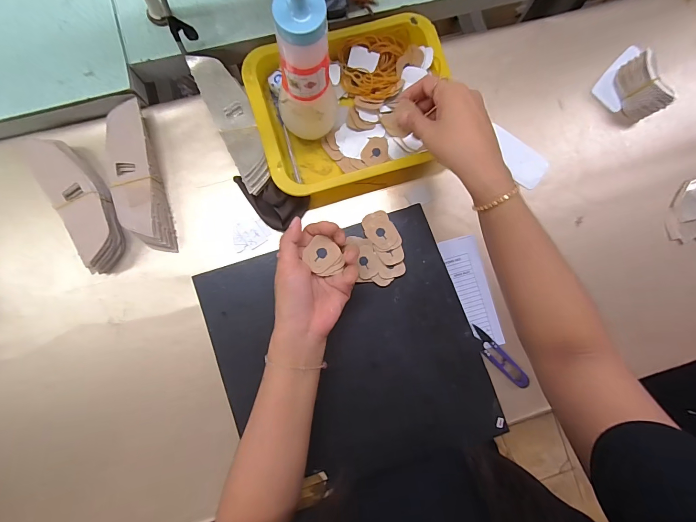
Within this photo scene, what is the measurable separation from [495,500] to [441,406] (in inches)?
7.05

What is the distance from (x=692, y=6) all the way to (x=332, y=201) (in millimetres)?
620

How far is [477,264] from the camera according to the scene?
17.51 inches

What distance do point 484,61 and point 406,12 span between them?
0.138 metres

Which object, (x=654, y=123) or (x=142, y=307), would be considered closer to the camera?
(x=142, y=307)

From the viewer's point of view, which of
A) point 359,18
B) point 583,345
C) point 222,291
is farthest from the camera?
point 359,18

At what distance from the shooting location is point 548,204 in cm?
46.1

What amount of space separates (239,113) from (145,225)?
0.591ft

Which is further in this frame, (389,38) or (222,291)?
(389,38)

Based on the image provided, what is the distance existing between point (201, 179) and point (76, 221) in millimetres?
149

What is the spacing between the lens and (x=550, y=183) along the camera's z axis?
0.465 meters

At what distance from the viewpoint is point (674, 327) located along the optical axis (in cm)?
45.1

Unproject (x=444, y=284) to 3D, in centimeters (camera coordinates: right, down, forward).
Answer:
(12.2, 3.0, 42.1)

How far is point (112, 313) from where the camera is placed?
0.415 metres

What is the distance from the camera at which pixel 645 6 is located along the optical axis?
1.654ft

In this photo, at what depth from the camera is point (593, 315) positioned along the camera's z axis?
31.4cm

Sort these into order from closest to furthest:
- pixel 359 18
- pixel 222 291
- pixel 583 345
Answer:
pixel 583 345, pixel 222 291, pixel 359 18

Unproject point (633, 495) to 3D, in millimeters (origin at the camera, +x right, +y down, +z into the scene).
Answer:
(183, 151, 215)

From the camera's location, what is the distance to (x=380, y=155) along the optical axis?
1.461 feet

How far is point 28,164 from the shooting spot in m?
0.397

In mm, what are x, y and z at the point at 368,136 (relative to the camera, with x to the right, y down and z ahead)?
(27, -165, 443)

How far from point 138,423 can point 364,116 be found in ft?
1.605

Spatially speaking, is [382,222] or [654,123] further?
[654,123]
